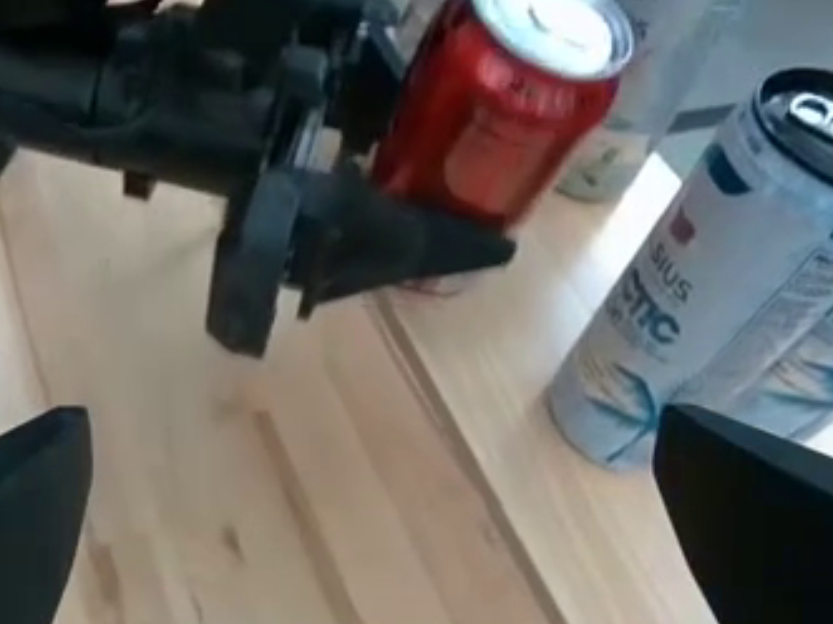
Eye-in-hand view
Euclidean distance, fingertips → the silver-topped can at [814, 184]?
Answer:
165 mm
Tell me how far the end effector's fingertips are from the lid at [547, 11].
Answer:
211 mm
What horizontal-and-vertical displacement aligns the gripper with the red can at [524, 54]?
Answer:
right: 54 mm, up: 41 mm
Can you tell how far the red can at [524, 54] is from the camera?
Answer:
252 mm
